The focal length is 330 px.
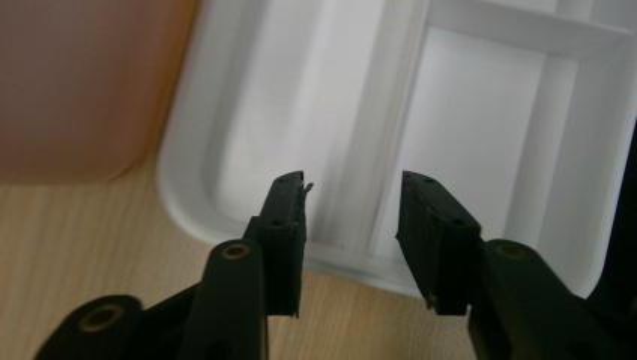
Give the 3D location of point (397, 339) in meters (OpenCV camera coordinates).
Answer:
(0.034, 0.069, 0.141)

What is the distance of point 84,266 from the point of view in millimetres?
144

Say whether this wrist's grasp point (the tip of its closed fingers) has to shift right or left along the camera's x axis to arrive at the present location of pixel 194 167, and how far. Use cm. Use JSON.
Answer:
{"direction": "left", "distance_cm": 6.5}

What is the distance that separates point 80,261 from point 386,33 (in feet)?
0.56

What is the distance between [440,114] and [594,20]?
78 millimetres

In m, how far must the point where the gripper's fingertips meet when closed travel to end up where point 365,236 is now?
0.04

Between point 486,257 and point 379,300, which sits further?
point 379,300

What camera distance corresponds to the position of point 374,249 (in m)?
0.14

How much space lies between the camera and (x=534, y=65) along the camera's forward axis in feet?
0.47

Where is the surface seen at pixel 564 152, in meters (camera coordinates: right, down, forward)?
(0.108, -0.012, 0.142)

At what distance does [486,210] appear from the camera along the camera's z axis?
0.14 metres

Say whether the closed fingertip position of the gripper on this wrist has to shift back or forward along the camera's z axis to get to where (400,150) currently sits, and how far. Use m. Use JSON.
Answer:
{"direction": "forward", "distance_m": 0.030}

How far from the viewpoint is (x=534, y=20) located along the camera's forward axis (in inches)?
5.23

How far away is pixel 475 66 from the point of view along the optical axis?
0.14 metres

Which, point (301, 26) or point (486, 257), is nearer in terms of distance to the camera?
point (486, 257)

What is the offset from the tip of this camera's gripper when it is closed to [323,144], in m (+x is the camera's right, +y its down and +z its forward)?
(-0.007, -0.023, 0.031)

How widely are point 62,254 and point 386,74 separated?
166 mm

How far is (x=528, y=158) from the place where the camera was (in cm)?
14.3

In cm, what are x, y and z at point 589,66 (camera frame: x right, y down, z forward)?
(11.8, -5.0, 14.1)

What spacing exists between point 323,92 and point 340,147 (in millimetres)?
26

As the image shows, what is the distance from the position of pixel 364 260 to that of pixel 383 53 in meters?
0.09

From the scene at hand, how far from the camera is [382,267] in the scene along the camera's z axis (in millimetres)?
132

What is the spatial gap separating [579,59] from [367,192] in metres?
0.11

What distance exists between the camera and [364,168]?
0.471 ft
